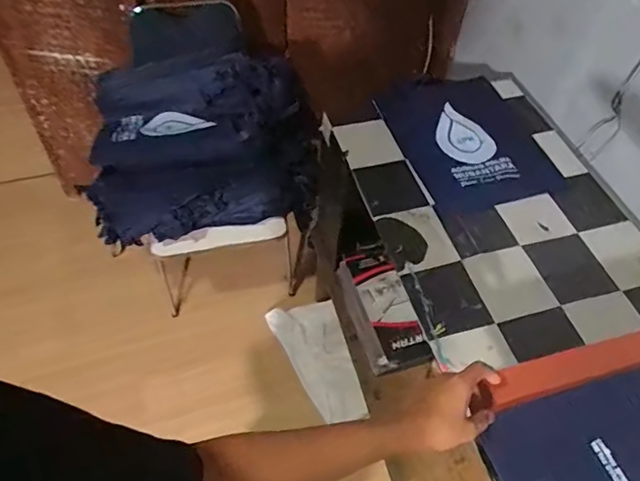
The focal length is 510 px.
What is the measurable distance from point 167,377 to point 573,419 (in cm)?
145.4

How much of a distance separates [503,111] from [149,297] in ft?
4.342

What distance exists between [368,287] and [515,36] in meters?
0.824

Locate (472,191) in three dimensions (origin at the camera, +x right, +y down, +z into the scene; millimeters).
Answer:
(317, -103, 1065)

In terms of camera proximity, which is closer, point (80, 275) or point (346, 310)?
point (346, 310)

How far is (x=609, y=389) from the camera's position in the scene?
65.0 cm

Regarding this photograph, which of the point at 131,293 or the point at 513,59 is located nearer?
the point at 513,59

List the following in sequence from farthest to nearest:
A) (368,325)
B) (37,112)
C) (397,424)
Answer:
(37,112), (368,325), (397,424)

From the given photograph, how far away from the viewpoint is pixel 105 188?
4.394ft

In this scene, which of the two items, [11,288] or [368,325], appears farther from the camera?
[11,288]

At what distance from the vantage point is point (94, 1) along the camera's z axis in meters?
1.373

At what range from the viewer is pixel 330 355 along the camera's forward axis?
162.9 centimetres

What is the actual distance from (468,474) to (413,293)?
0.492 meters

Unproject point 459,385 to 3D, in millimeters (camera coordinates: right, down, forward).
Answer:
(157, 163, 574)

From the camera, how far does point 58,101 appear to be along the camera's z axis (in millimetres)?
1689

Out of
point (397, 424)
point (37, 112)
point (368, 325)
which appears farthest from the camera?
point (37, 112)

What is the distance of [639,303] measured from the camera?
0.922 m

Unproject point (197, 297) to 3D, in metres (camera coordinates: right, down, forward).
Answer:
(-0.439, 0.205, 1.825)

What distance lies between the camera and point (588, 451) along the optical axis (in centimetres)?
60.4

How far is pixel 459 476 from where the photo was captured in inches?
44.80

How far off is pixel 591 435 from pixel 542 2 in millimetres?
1125

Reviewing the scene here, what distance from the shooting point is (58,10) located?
1414 mm

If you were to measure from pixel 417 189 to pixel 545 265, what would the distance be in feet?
0.949
